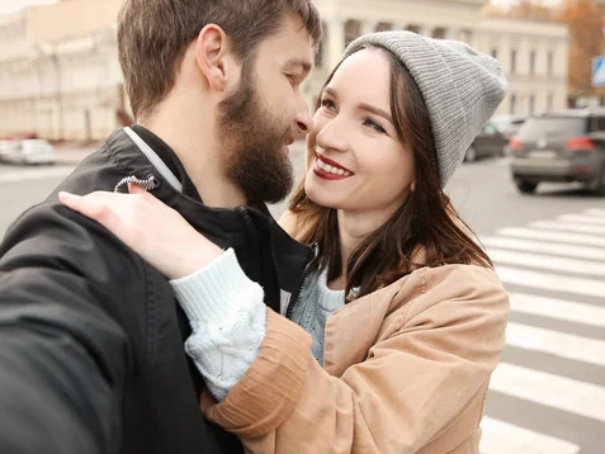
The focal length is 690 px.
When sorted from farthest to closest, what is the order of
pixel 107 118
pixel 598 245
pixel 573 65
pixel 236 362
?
pixel 573 65 → pixel 107 118 → pixel 598 245 → pixel 236 362

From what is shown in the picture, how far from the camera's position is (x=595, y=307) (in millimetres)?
6098

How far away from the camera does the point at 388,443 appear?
4.06ft

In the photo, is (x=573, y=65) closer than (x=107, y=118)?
No

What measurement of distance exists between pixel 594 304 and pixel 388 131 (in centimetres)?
508

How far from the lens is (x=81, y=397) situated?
0.73 m

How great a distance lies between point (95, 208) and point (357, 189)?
920 millimetres

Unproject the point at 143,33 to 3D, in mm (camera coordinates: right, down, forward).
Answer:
(-313, -383, 1365)

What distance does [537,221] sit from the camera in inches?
406

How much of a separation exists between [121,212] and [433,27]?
56130 millimetres

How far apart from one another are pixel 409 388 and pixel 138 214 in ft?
1.97

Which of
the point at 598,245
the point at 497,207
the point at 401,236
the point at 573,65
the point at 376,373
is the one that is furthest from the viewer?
the point at 573,65

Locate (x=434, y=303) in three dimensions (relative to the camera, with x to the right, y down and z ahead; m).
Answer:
(0.28, 0.16, 1.45)

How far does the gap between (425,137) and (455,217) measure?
0.90 feet

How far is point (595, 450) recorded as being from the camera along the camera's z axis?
11.6 ft

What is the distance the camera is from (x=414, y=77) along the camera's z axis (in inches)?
68.5

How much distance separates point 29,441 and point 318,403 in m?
0.65

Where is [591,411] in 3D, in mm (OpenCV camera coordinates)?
(1695, 1082, 4006)

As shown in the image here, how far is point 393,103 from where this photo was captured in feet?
5.77

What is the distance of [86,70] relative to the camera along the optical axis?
38655 millimetres

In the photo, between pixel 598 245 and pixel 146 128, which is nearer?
pixel 146 128

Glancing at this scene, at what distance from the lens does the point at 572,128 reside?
1203cm

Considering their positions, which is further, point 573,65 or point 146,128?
point 573,65
